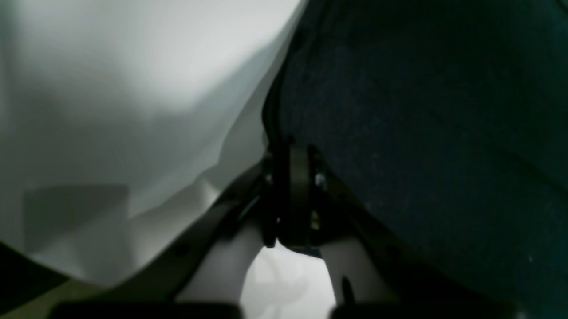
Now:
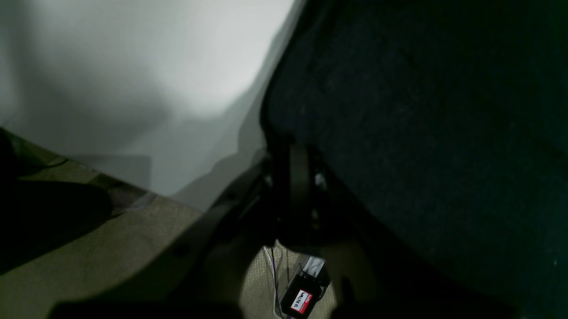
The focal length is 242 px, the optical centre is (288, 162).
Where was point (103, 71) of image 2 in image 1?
[72, 183]
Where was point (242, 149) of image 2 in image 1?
hidden
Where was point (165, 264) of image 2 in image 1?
on the gripper
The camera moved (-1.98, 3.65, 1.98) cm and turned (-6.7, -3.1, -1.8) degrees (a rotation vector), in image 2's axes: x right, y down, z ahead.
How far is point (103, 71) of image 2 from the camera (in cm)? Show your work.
Match in image 1: (72, 183)
Lens distortion: small
Without the rotation = (72, 183) rotated by (6.7, 3.1, 1.8) degrees = (95, 148)
Parallax in y = 148 - 71 = 77 px
Pixels from centre = 148 - 162 = -14 px
Depth = (focal length * move down - pixels from centre * move ahead) / parallax = (242 * 3.65 - (-14) * 1.98) / 77 = (883.3 - (-27.72)) / 77 = 911.02 / 77 = 11.8 cm
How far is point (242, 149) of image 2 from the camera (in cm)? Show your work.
Match in image 1: hidden, so can't triangulate
Depth by eye: about 12.4 cm
